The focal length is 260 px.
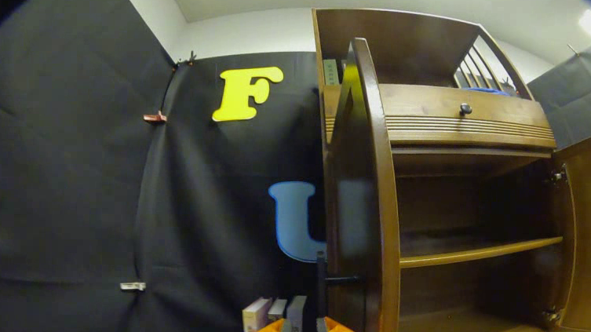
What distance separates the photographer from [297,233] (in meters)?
0.842

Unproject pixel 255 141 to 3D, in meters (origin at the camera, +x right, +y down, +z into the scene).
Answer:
(-0.153, -0.108, 0.956)

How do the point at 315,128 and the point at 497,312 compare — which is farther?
the point at 315,128

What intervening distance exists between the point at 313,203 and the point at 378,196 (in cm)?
74.3

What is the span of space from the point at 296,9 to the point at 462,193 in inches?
75.77

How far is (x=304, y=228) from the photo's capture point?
847 millimetres

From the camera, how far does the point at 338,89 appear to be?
49.4 centimetres

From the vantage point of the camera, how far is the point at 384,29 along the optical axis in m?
0.712

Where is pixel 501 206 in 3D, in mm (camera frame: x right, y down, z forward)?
(681, 123, 617)

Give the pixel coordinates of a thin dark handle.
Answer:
(325, 288)

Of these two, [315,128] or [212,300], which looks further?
[315,128]

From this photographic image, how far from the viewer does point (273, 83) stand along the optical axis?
106.4 cm

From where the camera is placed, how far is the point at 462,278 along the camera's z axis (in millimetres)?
643

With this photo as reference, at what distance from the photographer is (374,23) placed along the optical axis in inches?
27.22

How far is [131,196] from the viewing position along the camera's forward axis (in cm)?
73.5

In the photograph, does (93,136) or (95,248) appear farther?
(93,136)

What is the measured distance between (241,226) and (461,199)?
2.528 ft

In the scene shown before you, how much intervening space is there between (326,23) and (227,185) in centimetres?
73.7
